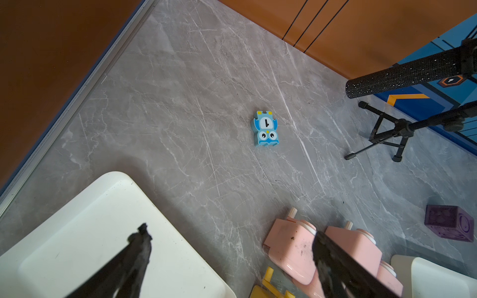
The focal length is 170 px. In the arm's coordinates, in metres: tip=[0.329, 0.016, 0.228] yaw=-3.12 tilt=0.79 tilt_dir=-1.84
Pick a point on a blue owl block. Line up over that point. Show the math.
Blue owl block: at (264, 125)
Going straight down, the gripper lands at: (200, 212)
Error right in the image ≈ 0.120 m
Error up in the image ≈ 0.157 m
Image right, in the arm's axes = (cos(yaw), sin(yaw)) = (cos(-3.12), sin(-3.12)) = (-1.000, -0.022)
Image up, in the arm's axes = (-sin(yaw), cos(yaw)) = (0.022, -1.000)
Move = error right × image right + error up × image up = 0.120 × (-1.000, -0.022) + 0.157 × (0.022, -1.000) = (-0.117, -0.160) m
New position = tip + move = (0.329, 0.016) + (-0.117, -0.160) = (0.212, -0.144) m
Length of the move = √((-0.117)² + (-0.160)²) = 0.198 m
Lined up before moving (within 0.02 m)? 0.198 ≥ 0.02, so no
